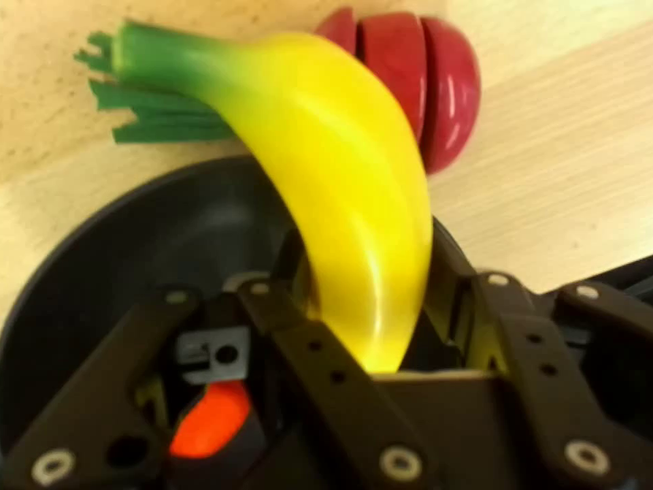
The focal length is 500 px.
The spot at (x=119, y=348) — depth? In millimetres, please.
98 mm

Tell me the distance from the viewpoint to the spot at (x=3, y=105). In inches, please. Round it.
7 in

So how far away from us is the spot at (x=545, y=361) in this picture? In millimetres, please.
92 mm

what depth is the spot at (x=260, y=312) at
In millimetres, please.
112 mm

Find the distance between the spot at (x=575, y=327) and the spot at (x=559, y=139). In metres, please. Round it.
0.12 m

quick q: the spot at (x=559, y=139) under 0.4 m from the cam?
yes

